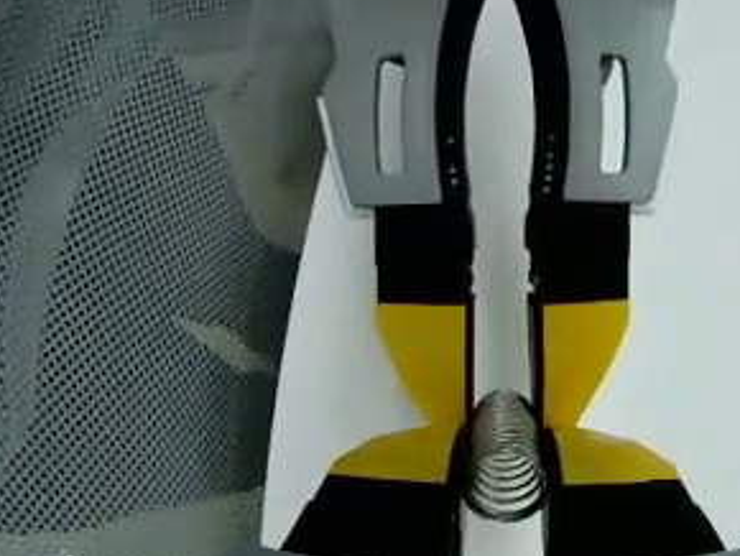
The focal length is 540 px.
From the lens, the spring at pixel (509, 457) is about 11cm away.
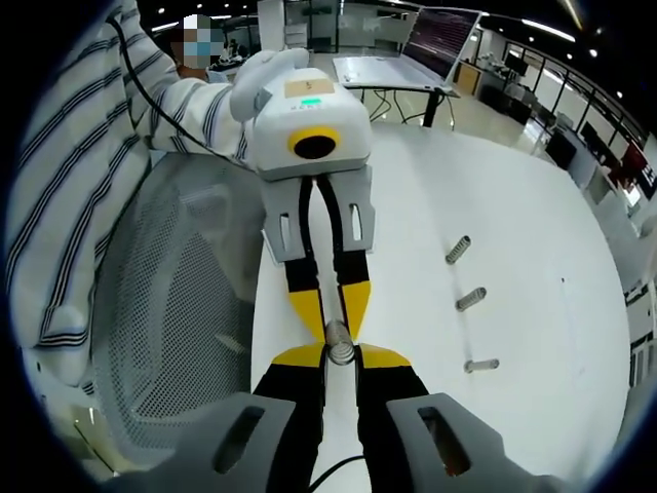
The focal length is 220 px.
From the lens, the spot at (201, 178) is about 25cm away.
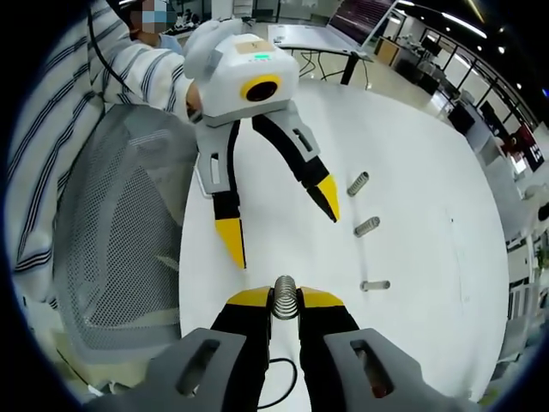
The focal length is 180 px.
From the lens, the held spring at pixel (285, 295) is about 11cm away.
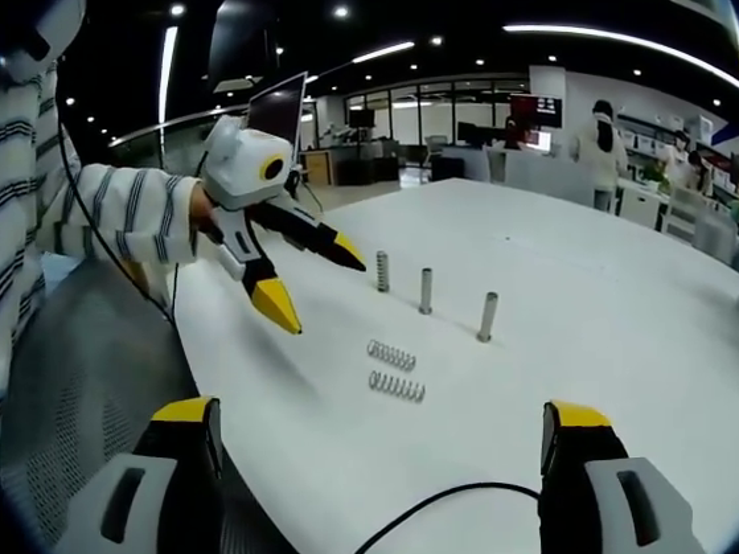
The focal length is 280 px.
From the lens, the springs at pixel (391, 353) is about 28cm away.
